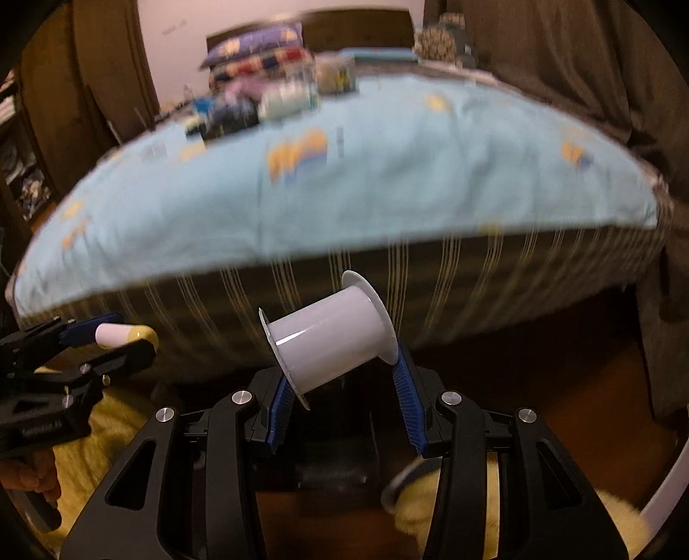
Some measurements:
Find the distance between the spot at x=171, y=259 and the camera.
=> 172 millimeters.
Find the distance between the spot at x=155, y=209 and the camera.
=> 177 millimeters.
Find the distance between the spot at x=544, y=128 and the camera.
=> 220 millimeters.
Find the distance between the spot at x=471, y=166 and the camera.
=> 170 millimeters.
Find the distance between the spot at x=287, y=385 and the camera.
=> 91 millimeters.
